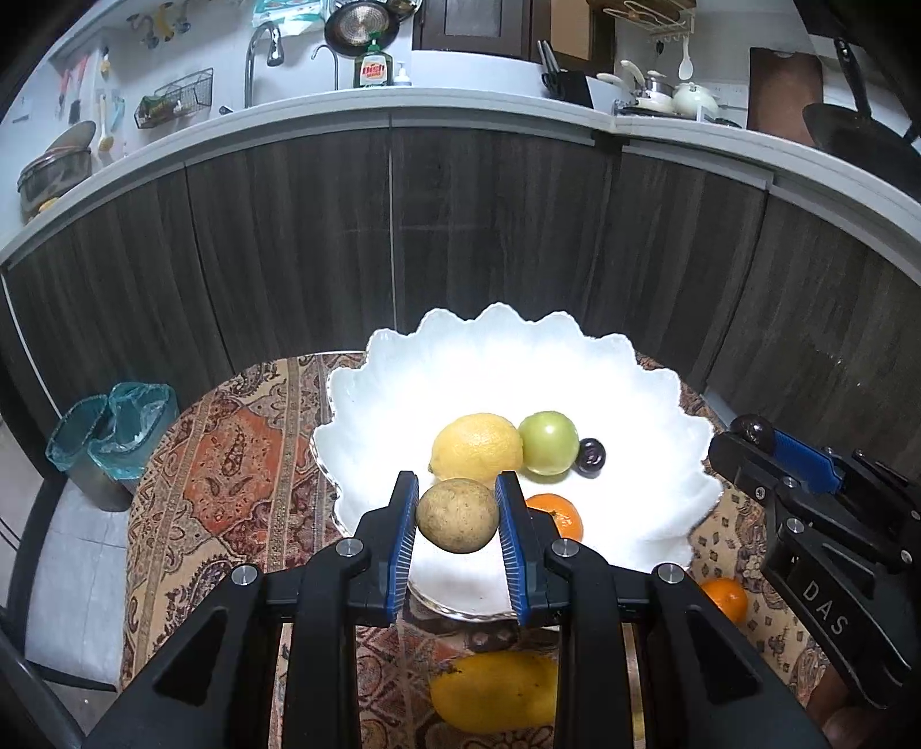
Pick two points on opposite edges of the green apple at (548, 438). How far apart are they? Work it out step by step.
Actual size ≈ 4.8 cm
Edge pixels: (545, 411), (554, 476)
Apparent size = √((554 − 545)² + (476 − 411)²) = 66 px
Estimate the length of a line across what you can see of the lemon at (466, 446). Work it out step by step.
Actual size ≈ 5.9 cm
Edge pixels: (434, 440), (522, 458)
Apparent size = √((522 − 434)² + (458 − 440)²) = 90 px
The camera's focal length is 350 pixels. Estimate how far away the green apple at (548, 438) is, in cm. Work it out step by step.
Distance from the camera = focal length × actual size / apparent size = 350 × 4.8 / 66 = 25.5 cm
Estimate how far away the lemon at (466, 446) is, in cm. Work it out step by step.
Distance from the camera = focal length × actual size / apparent size = 350 × 5.9 / 90 = 22.9 cm
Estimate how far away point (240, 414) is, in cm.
29.7
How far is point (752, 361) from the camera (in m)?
0.355
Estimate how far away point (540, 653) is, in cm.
16.2
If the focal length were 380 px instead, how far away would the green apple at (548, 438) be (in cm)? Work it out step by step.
Distance from the camera = focal length × actual size / apparent size = 380 × 4.8 / 66 = 27.6 cm
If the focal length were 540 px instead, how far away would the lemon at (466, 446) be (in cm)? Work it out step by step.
Distance from the camera = focal length × actual size / apparent size = 540 × 5.9 / 90 = 35.4 cm
